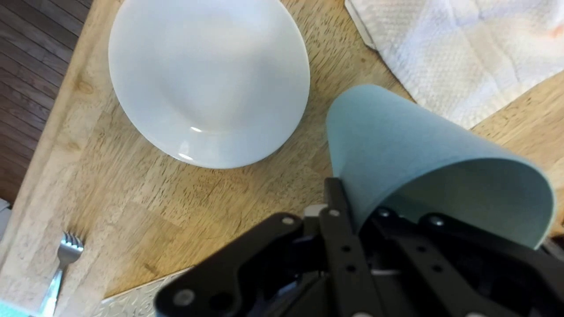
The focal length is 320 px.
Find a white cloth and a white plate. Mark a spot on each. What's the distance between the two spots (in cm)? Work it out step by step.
White cloth: at (467, 57), depth ≈ 27.4 cm
White plate: at (212, 83), depth ≈ 29.8 cm
Difference across the image ≈ 22.2 cm
Depth difference = 29.8 − 27.4 = 2.4 cm
Total distance = √(difference across the image² + depth difference²) = √(22.2² + 2.4²) = 22.3 cm
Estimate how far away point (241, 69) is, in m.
0.290
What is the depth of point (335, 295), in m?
0.077
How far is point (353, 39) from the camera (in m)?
0.274
